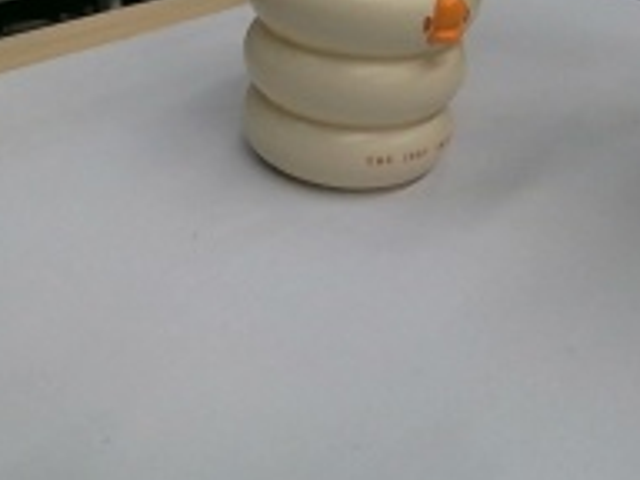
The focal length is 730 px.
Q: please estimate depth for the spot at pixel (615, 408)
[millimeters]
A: 253
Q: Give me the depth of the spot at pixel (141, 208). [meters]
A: 0.313
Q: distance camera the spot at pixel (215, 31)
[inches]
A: 19.2
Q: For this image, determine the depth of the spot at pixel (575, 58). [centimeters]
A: 51.1
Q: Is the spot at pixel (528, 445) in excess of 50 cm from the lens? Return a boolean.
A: False
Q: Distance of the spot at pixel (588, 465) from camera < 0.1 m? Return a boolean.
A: False
